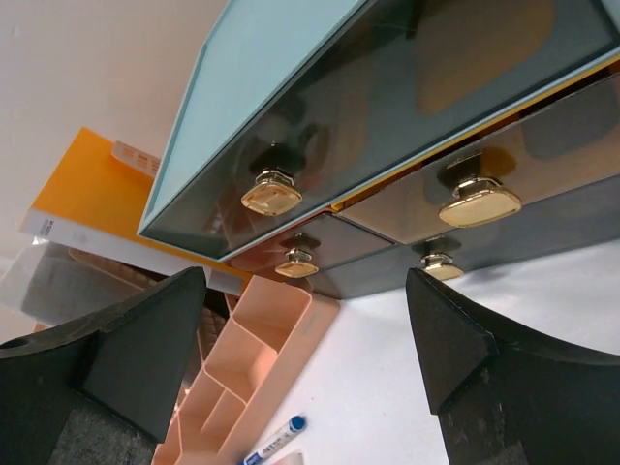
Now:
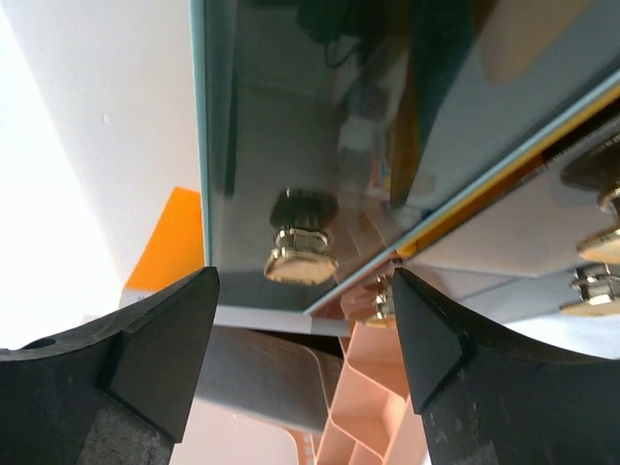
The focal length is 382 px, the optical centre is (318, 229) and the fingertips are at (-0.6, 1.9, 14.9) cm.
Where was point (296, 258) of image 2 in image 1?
[275, 189]
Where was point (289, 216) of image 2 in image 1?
[272, 162]
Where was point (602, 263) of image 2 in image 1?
[441, 242]
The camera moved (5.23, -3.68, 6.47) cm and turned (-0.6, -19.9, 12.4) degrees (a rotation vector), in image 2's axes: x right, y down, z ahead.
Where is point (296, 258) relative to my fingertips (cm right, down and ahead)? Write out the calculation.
Match in image 1: (275, 189)
Lens distortion: small
Without the rotation = (275, 189) rotated by (0.6, 19.9, -12.4) degrees = (400, 180)
Parallax in x = 400 - 296 = 104 px
Pixels from centre = 400 - 318 = 82 px
Depth = (focal length · move right - pixels from centre · move ahead) / parallax = (382 · 5.23 - 82 · 6.47) / 104 = (1997.86 - 530.54) / 104 = 1467.32 / 104 = 14.1 cm
Right of the camera = (x - centre x) · depth / focal length = (296 - 318) · 14.1 / 382 = -0.8 cm
Down from the camera = (y - centre y) · depth / focal length = (258 - 229) · 14.1 / 382 = 1.1 cm
From the fingertips = (right, down, depth) - fingertips = (-0.8, 1.1, 14.1) - (-0.6, 1.9, 14.9) = (-0.2, -0.8, -0.8) cm
Between the fingers? maybe
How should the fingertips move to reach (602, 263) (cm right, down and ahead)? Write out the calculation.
Match in image 1: (441, 242)
Lens distortion: small
Without the rotation = (441, 242) rotated by (0.6, 19.9, -12.4) degrees = (612, 192)
Parallax in y = 192 - 263 = -71 px
Pixels from centre = 192 - 229 = -37 px
Depth = (focal length · move down - pixels from centre · move ahead) / parallax = (382 · (-3.68) - (-37) · 6.47) / (-71) = (-1405.76 - (-239.39)) / (-71) = -1166.37 / (-71) = 16.4 cm
Right of the camera = (x - centre x) · depth / focal length = (602 - 318) · 16.4 / 382 = 12.2 cm
Down from the camera = (y - centre y) · depth / focal length = (263 - 229) · 16.4 / 382 = 1.5 cm
From the fingertips = (right, down, depth) - fingertips = (12.2, 1.5, 16.4) - (-0.6, 1.9, 14.9) = (12.8, -0.4, 1.5) cm
Between the fingers? no
